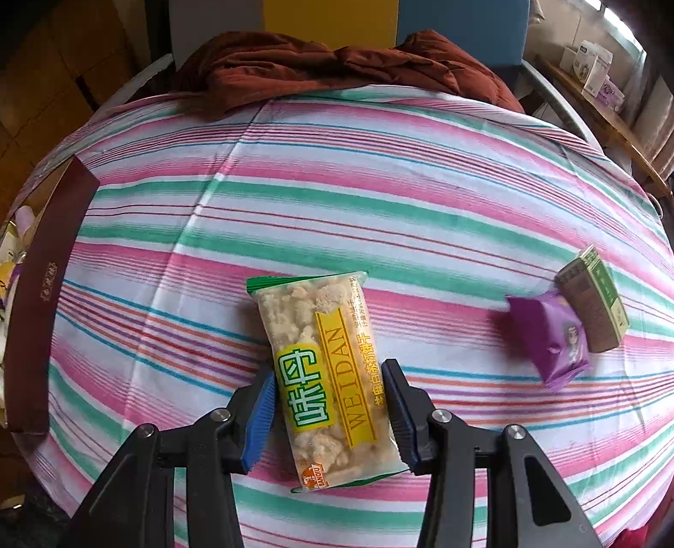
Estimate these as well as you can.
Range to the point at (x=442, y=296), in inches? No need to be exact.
The depth is 5 inches.
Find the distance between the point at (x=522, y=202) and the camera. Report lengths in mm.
Looks like 169 millimetres.
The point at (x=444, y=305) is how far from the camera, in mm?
Somewhere near 135 millimetres.
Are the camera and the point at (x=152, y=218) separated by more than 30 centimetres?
No.
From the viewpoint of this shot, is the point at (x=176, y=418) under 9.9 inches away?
Yes.
